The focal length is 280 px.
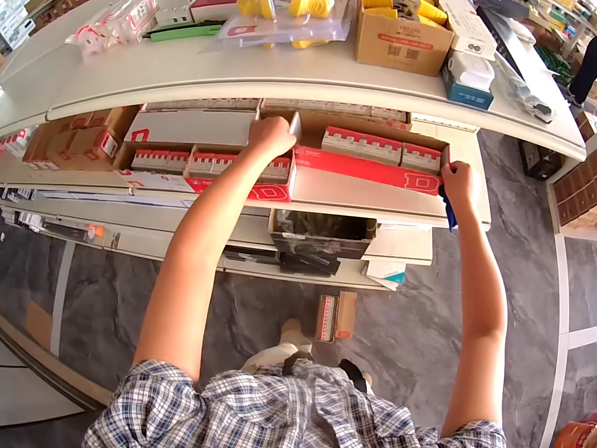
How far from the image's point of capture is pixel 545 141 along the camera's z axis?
266mm

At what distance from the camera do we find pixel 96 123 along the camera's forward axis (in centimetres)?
60.6

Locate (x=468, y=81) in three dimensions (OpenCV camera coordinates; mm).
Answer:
(185, -156, 240)

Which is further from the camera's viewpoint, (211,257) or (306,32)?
(211,257)

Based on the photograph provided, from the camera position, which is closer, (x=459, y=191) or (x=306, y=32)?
(x=306, y=32)

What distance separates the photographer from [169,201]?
3.432 feet

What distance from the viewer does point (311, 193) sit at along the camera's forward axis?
59.7 cm

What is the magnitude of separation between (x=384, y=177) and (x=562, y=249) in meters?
2.11

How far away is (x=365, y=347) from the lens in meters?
1.37

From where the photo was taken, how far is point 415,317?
1.43 metres

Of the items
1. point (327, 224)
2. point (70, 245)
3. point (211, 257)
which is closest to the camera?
point (211, 257)

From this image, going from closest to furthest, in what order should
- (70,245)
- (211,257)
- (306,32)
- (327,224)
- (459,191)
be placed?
1. (306,32)
2. (211,257)
3. (459,191)
4. (327,224)
5. (70,245)

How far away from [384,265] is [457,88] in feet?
3.65

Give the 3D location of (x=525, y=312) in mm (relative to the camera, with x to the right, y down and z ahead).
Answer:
(1468, 582, 1338)

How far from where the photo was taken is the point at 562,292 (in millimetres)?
1370

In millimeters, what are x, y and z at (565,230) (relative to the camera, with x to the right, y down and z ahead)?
(2163, 63, 1524)

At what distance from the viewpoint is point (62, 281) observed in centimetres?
151.8

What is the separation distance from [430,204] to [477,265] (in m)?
0.24

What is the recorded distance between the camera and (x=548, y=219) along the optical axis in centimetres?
158.5

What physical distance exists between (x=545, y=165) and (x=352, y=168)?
2094 mm

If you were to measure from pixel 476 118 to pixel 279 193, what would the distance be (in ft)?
1.26

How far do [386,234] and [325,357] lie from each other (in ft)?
2.40
